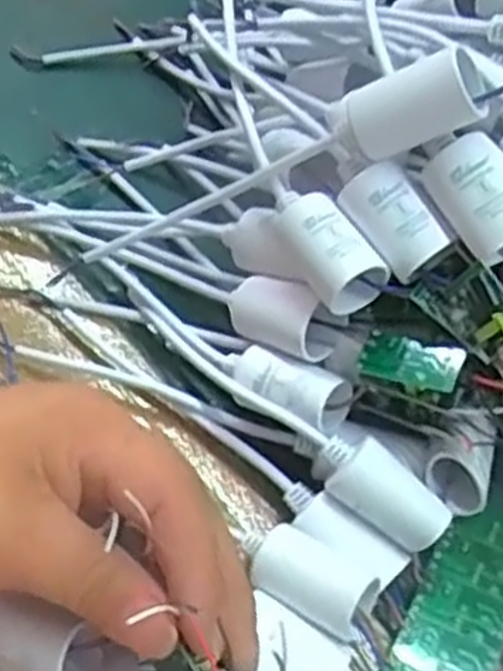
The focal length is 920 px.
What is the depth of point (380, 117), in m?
0.374
